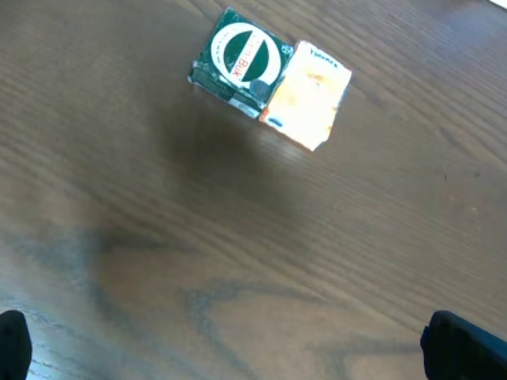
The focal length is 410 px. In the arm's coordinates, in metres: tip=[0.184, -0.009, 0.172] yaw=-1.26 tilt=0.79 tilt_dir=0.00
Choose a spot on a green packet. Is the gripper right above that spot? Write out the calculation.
Green packet: pixel (243, 58)
Going straight down, the gripper lands at: (136, 319)
Error right in the image ≈ 0.065 m
Error up in the image ≈ 0.188 m
Image right, in the arm's axes = (cos(yaw), sin(yaw)) = (cos(-1.26), sin(-1.26)) = (0.306, -0.952)
Image up, in the arm's axes = (-sin(yaw), cos(yaw)) = (0.952, 0.306)
Move = error right × image right + error up × image up = 0.065 × (0.306, -0.952) + 0.188 × (0.952, 0.306) = (0.199, -0.004) m
Target = tip + move = (0.184, -0.009) + (0.199, -0.004) = (0.383, -0.013) m
Distance to move = √(0.199² + (-0.004)²) = 0.199 m
Lined up (within 0.02 m)? 0.199 ≥ 0.02, so no
